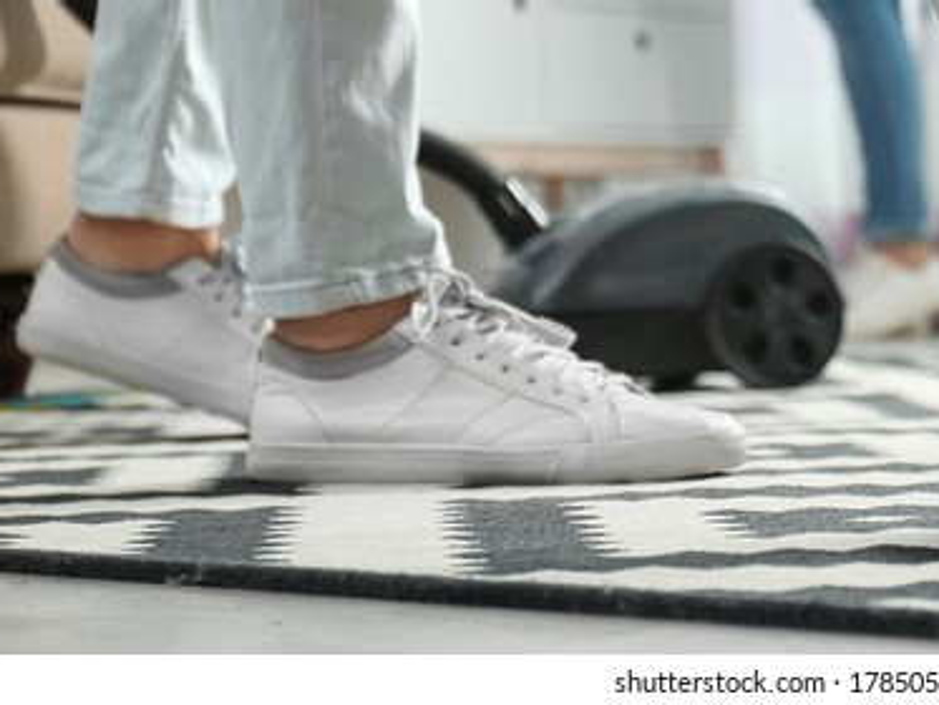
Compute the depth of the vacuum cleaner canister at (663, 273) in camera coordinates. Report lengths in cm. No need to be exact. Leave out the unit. 299
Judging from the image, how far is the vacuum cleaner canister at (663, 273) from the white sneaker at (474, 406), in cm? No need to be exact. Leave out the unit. 79
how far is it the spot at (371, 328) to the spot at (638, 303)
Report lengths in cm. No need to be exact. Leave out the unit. 77
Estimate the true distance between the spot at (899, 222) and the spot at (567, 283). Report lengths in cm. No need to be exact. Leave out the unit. 111
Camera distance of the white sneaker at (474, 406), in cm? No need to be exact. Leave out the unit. 221
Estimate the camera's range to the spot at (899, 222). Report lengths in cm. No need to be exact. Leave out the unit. 402
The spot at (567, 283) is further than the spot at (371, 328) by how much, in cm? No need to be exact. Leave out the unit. 73
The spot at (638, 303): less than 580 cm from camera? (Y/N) Y.
